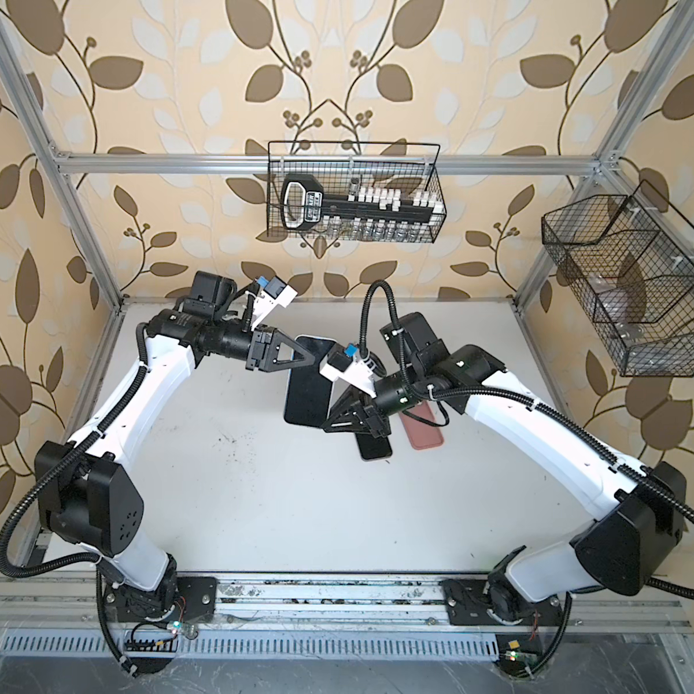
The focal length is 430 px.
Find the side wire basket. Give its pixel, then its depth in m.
(609, 252), 0.878 m
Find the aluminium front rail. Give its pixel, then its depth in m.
(361, 609), 0.748 m
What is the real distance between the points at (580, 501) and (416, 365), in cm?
23.7
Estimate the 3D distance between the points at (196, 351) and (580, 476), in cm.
47.2
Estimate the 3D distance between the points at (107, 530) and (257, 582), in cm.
43.8
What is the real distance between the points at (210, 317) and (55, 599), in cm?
60.6
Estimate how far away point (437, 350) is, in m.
0.605
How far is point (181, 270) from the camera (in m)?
1.183
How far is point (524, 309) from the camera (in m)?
1.249
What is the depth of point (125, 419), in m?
0.478
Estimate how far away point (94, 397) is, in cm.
105.5
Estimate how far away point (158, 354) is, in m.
0.544
